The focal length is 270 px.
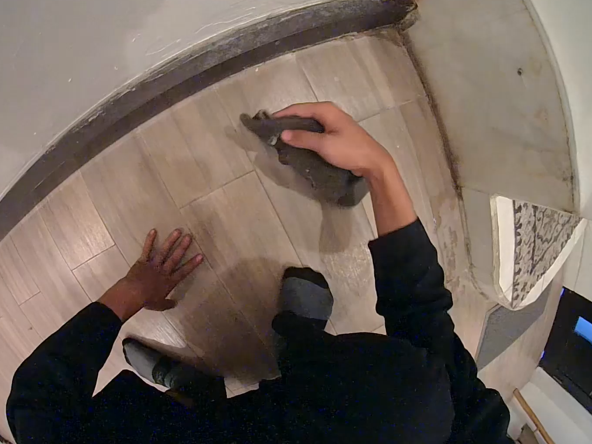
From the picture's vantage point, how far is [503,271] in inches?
19.90

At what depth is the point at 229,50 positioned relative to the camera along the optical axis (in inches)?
12.29

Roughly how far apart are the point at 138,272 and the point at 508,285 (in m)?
0.835

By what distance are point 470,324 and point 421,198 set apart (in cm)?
50.8

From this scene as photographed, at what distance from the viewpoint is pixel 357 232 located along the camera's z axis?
507 mm

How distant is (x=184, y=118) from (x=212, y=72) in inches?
3.77

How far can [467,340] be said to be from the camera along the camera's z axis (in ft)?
2.309

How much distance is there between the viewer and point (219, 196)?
44.2 centimetres

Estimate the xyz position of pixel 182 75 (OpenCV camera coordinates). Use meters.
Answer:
(-0.156, -0.205, 0.312)

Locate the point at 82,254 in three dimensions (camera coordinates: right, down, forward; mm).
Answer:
(-425, 73, 412)

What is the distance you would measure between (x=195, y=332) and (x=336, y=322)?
296mm

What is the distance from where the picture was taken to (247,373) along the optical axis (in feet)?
1.598

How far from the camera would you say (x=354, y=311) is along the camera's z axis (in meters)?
0.544

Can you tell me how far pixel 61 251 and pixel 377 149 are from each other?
0.609m

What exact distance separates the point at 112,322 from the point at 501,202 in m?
0.723

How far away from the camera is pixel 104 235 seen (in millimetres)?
415

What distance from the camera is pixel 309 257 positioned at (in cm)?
50.2

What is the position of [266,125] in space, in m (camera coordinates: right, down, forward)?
(-0.036, -0.120, 0.321)
